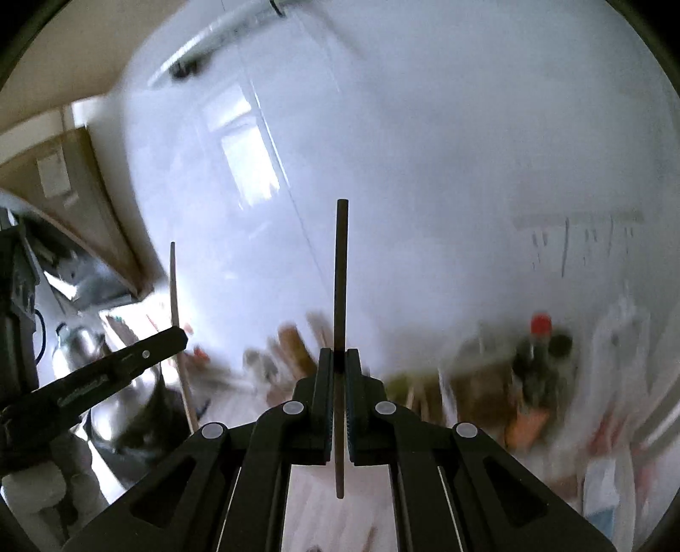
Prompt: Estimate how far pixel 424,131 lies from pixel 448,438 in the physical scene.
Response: Roughly 30.7cm

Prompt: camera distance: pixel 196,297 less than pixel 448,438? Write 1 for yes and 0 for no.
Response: 0

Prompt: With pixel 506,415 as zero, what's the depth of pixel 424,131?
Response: Roughly -4.5cm

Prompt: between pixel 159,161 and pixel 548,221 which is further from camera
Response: Pixel 159,161

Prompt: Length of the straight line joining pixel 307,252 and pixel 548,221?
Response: Roughly 35.4cm

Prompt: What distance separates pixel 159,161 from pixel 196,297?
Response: Roughly 30.5cm

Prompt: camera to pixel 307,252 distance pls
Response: Roughly 38.8cm

